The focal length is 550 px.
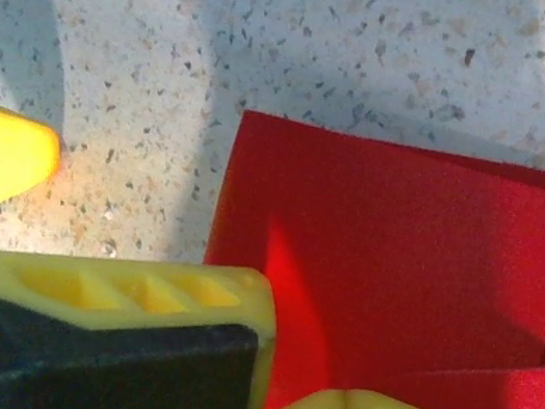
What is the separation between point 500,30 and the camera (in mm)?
105

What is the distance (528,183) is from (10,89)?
0.566ft

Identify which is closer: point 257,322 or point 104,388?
point 104,388

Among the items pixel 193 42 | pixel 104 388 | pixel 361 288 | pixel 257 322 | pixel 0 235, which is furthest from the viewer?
pixel 0 235

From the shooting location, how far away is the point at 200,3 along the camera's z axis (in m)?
0.153

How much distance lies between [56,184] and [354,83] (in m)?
0.102

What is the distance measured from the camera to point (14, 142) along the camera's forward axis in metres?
0.165

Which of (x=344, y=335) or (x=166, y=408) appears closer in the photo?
(x=166, y=408)

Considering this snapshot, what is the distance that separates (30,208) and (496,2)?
14.8cm

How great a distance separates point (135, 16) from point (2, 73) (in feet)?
0.209

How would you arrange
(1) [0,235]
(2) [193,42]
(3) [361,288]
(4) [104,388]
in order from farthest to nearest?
(1) [0,235] > (2) [193,42] > (3) [361,288] > (4) [104,388]

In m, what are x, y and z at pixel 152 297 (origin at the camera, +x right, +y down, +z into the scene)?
(-0.017, 0.013, 0.081)

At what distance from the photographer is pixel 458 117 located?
108mm

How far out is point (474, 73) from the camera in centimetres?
10.7

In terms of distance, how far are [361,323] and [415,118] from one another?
0.144 ft

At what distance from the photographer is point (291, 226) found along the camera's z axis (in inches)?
4.42

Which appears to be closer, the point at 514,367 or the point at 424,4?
the point at 514,367

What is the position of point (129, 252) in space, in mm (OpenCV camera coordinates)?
(-38, 13, 155)

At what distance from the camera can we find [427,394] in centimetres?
9.0

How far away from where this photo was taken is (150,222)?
15.2 centimetres

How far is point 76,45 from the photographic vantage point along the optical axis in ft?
0.593

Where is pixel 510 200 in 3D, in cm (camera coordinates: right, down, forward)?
(4.1, -0.1, 9.2)
